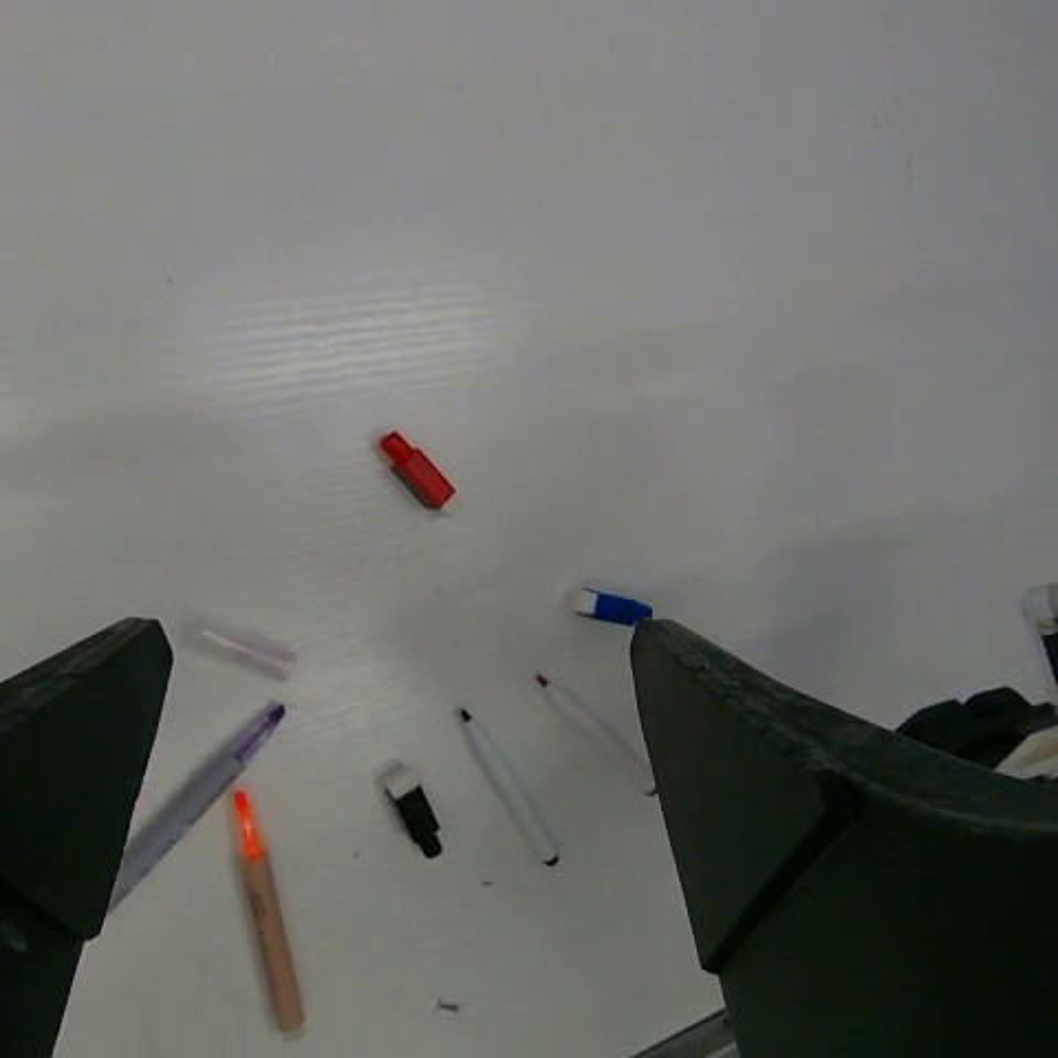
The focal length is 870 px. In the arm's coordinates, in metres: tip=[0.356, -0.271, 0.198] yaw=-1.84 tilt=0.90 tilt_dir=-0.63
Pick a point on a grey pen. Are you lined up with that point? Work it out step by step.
Grey pen: at (150, 843)
Spot straight below the gripper: (209, 556)
Gap right in the image ≈ -0.024 m
Gap up in the image ≈ -0.106 m
Image right, in the arm's axes = (cos(yaw), sin(yaw)) = (cos(-1.84), sin(-1.84)) = (-0.266, -0.964)
Image up, in the arm's axes = (-sin(yaw), cos(yaw)) = (0.964, -0.266)
Move = gap right * image right + gap up * image up = -0.024 * (-0.266, -0.964) + (-0.106) * (0.964, -0.266) = (-0.096, 0.051) m
New position = tip + move = (0.356, -0.271) + (-0.096, 0.051) = (0.260, -0.220) m
Length of the move = sqrt((-0.096)^2 + 0.051^2) = 0.109 m
Lined up (within 0.02 m)? 0.109 >= 0.02, so no
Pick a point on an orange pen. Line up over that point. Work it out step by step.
Orange pen: at (283, 986)
Spot straight below the gripper: (209, 556)
Gap right in the image ≈ 0.024 m
Gap up in the image ≈ -0.173 m
Image right, in the arm's axes = (cos(yaw), sin(yaw)) = (cos(-1.84), sin(-1.84)) = (-0.266, -0.964)
Image up, in the arm's axes = (-sin(yaw), cos(yaw)) = (0.964, -0.266)
Move = gap right * image right + gap up * image up = 0.024 * (-0.266, -0.964) + (-0.173) * (0.964, -0.266) = (-0.173, 0.023) m
New position = tip + move = (0.356, -0.271) + (-0.173, 0.023) = (0.183, -0.248) m
Length of the move = sqrt((-0.173)^2 + 0.023^2) = 0.175 m
Lined up before moving (within 0.02 m)? 0.175 >= 0.02, so no
